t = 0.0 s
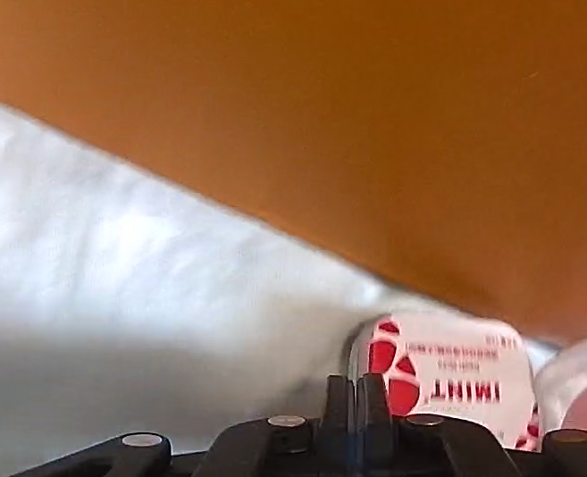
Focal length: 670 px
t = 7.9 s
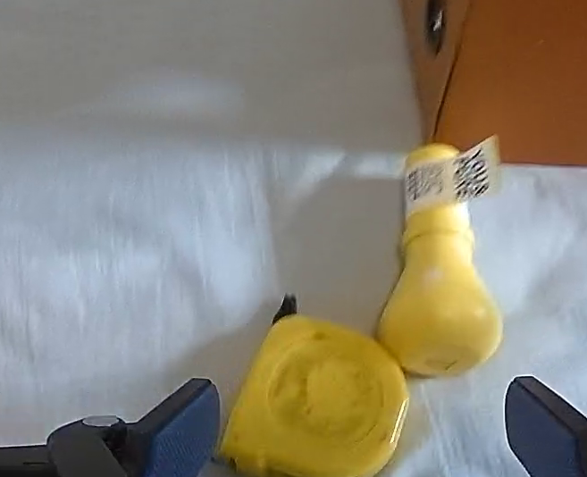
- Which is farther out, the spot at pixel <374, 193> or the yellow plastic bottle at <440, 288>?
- My answer is the spot at pixel <374, 193>.
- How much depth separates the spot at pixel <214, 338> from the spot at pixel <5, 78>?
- My estimate is 6.5 centimeters.
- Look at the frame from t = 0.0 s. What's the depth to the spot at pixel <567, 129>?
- 13.8 centimeters or so.
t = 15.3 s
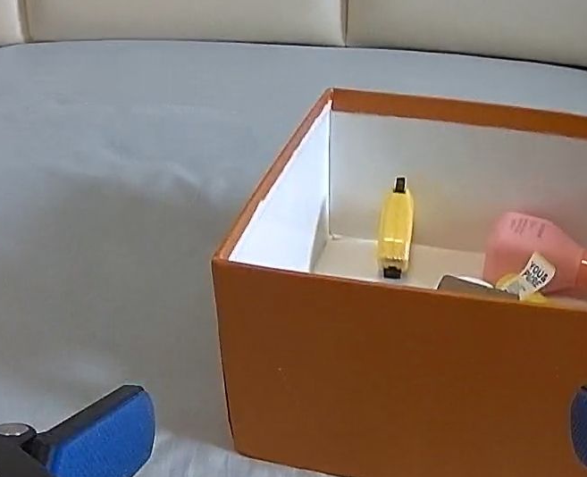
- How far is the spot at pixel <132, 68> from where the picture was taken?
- The depth is 82.0 centimeters.
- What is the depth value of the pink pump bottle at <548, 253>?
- Roughly 41.0 centimeters.
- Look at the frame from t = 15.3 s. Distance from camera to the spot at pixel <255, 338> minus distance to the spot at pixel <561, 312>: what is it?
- The spot at pixel <255, 338> is farther by 4.8 centimeters.
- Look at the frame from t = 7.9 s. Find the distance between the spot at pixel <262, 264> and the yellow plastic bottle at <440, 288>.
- Approximately 6.8 centimeters.
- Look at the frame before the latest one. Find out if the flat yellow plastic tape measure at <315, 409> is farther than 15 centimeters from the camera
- Yes.
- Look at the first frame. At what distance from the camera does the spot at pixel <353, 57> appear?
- About 13.6 centimeters.
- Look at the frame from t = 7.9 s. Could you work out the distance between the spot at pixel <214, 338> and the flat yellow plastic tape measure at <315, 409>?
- 4.6 centimeters or so.
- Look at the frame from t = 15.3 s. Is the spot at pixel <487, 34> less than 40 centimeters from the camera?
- No.
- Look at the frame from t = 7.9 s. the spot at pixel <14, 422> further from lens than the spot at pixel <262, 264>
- No.
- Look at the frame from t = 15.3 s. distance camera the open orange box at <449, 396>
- Looks like 26.8 centimeters.
